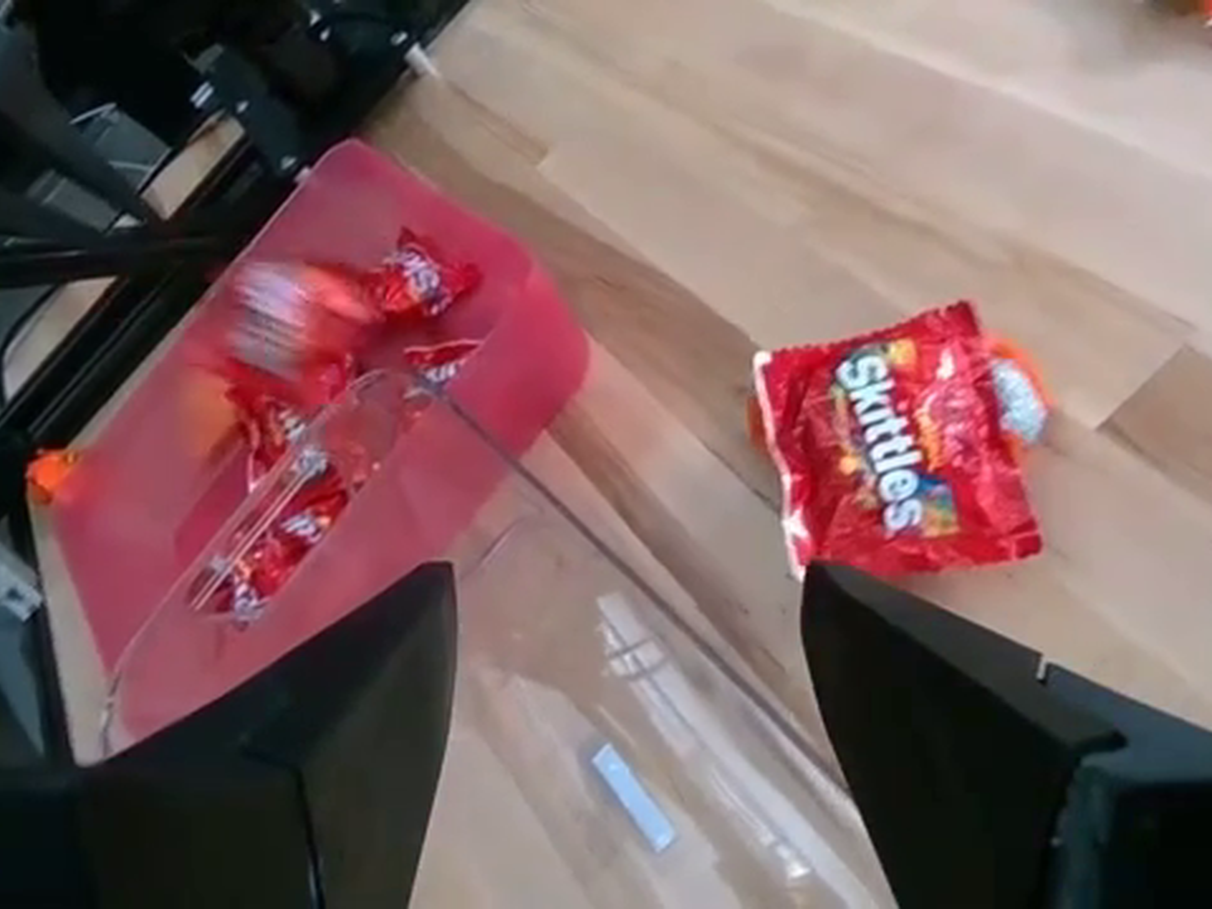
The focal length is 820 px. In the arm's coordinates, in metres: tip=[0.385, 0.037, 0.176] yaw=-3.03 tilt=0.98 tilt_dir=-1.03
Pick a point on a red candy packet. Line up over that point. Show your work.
Red candy packet: pixel (882, 412)
Where the gripper would land: (921, 758)
Offset right in the image ≈ 0.014 m (measured in the arm's xy plane; from this camera angle, the point appears left of the landing spot)
Offset up in the image ≈ 0.098 m
Image right, in the arm's axes = (cos(yaw), sin(yaw)) = (cos(-3.03), sin(-3.03)) = (-0.994, -0.111)
Image up, in the arm's axes = (-sin(yaw), cos(yaw)) = (0.111, -0.994)
Move = offset right × image right + offset up × image up = 0.014 × (-0.994, -0.111) + 0.098 × (0.111, -0.994) = (-0.003, -0.099) m
Target = tip + move = (0.385, 0.037) + (-0.003, -0.099) = (0.382, -0.062) m
Distance to move = √((-0.003)² + (-0.099)²) = 0.099 m
Lined up before the move (within 0.02 m)? 0.099 ≥ 0.02, so no
